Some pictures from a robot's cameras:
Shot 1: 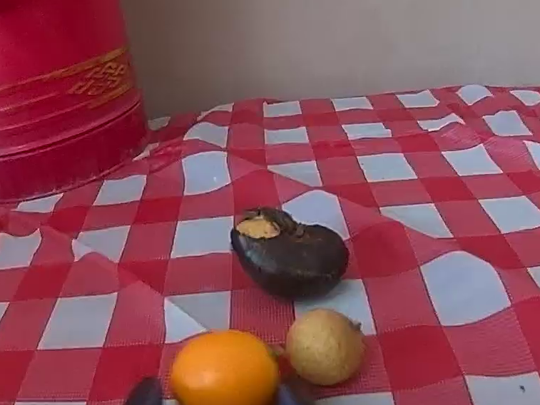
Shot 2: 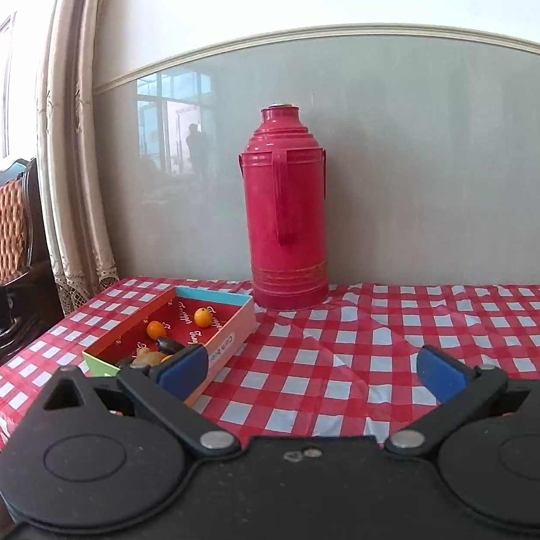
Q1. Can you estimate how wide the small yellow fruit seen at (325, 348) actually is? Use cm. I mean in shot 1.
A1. 2.6 cm.

